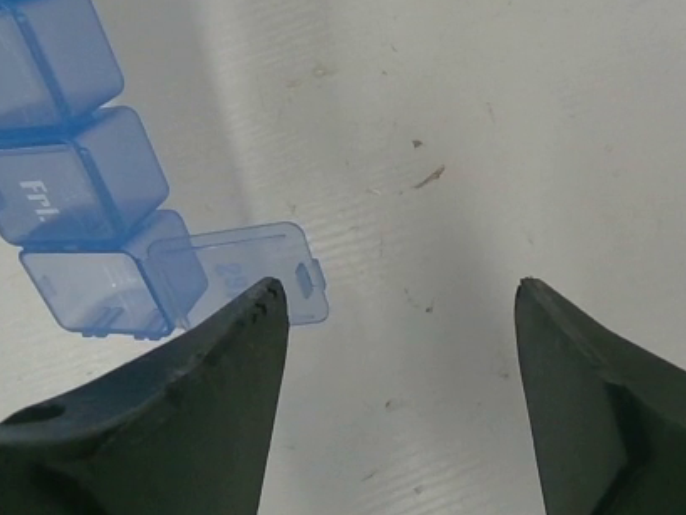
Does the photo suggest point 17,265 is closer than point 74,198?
No

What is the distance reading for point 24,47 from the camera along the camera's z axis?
133 millimetres

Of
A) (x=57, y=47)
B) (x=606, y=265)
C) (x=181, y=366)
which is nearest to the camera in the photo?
(x=181, y=366)

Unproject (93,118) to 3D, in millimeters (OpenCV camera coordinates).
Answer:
(-54, -31, 146)

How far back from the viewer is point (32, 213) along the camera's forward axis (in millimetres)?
157

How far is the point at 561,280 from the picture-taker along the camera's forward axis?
0.277 meters

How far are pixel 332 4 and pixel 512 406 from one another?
0.194 metres

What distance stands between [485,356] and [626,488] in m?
0.204

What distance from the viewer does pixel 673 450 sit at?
6.1cm

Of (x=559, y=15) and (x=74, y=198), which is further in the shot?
(x=559, y=15)

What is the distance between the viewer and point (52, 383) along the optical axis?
28.3 cm

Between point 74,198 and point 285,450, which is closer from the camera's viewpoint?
point 74,198

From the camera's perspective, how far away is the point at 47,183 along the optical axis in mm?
151

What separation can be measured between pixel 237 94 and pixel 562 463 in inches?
8.87

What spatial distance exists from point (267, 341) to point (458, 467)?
173 mm

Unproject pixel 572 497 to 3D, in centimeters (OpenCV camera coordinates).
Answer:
(3.6, 3.7, 10.1)

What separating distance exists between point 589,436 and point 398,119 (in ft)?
0.699

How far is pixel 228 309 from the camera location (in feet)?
0.396

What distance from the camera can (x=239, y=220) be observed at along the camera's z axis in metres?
0.284

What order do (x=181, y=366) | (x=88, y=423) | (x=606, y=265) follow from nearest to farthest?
(x=88, y=423), (x=181, y=366), (x=606, y=265)

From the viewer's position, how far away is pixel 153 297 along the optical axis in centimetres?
16.6

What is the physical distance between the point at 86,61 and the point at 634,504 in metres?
0.133

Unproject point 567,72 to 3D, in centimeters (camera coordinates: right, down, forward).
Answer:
(10.2, -8.4, 28.3)
